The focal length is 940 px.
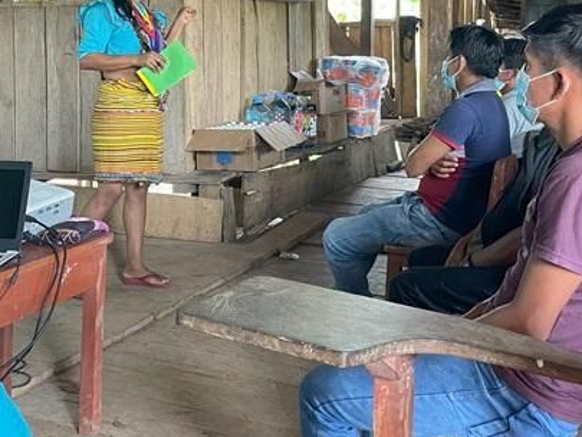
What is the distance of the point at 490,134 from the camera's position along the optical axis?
3.49 meters

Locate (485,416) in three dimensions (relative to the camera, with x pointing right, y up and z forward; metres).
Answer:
(0.40, -0.40, 1.93)

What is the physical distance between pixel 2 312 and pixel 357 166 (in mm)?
6119

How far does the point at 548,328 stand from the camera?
1.83 meters

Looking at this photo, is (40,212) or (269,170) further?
(269,170)

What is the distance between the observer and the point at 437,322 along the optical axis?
1.59 metres

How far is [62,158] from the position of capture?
6.36 meters

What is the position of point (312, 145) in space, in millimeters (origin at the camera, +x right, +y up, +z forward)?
(166, 560, 7227)

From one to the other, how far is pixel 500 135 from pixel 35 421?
1.94 meters

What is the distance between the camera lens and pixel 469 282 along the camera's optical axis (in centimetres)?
304

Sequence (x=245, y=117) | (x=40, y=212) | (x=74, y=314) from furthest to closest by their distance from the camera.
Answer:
(x=245, y=117) > (x=74, y=314) > (x=40, y=212)

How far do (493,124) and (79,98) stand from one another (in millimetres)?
3507

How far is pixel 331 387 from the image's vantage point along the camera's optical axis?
1.95 metres

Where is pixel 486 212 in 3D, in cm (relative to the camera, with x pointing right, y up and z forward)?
(75, 3, 362)

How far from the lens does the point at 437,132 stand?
348cm

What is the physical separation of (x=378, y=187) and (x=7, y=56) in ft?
10.6

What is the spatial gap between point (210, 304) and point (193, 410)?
5.19 ft

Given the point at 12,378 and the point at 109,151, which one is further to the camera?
the point at 109,151

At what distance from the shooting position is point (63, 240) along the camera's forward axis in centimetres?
258

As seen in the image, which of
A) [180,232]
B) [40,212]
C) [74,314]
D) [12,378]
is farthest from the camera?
[180,232]

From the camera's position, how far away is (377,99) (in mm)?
8205

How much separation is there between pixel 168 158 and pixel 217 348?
251cm

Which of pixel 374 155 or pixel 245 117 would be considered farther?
pixel 374 155
